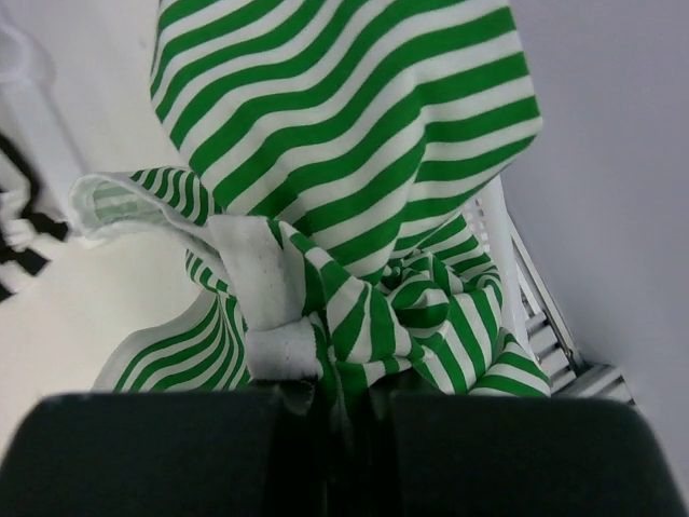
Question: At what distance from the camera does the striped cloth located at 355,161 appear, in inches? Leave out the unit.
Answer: 3.9

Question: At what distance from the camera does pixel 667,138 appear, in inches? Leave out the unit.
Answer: 12.4

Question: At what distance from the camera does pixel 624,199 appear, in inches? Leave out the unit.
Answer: 14.6

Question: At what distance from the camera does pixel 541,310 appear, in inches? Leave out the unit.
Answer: 19.8

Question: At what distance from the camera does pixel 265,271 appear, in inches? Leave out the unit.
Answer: 3.6

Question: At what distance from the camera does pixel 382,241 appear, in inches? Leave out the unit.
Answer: 4.0

